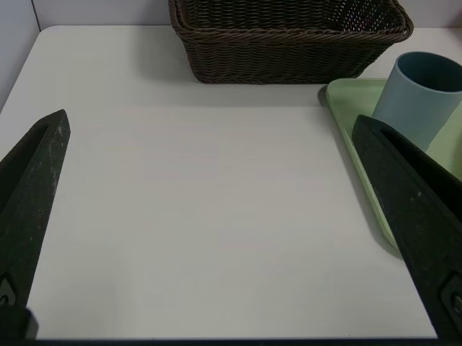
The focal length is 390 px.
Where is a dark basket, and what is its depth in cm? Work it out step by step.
Position in the image: (253, 31)
Edges: (171, 21), (411, 24)
Apparent size = sqrt((411 - 171)^2 + (24 - 21)^2) = 240 px
Actual size: about 29.3 cm
Depth = focal length * actual size / apparent size = 390 * 29.3 / 240 = 47.6 cm
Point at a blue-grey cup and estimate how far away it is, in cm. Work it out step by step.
Position in the image: (420, 113)
Edges: (390, 74), (450, 113)
Apparent size = sqrt((450 - 390)^2 + (113 - 74)^2) = 72 px
Actual size: about 6.8 cm
Depth = focal length * actual size / apparent size = 390 * 6.8 / 72 = 36.8 cm
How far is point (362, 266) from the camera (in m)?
0.35
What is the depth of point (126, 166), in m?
0.43
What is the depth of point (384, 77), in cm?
55.3
